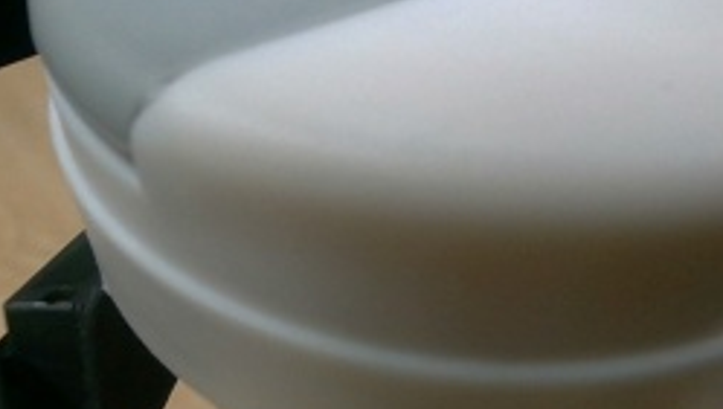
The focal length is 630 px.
Need depth of the spot at pixel <518, 189> from the camera.
Options: 0.141 meters | 0.074 meters | 0.039 meters
0.039 meters

Can you measure the spot at pixel <1, 166> to the spot at pixel <30, 236>?
Options: 0.018 meters | 0.072 meters | 0.046 meters | 0.029 meters
0.072 meters

Which of the spot at pixel <1, 166> and the spot at pixel <74, 404> is at the front, depth-wise?
Options: the spot at pixel <1, 166> | the spot at pixel <74, 404>
the spot at pixel <74, 404>

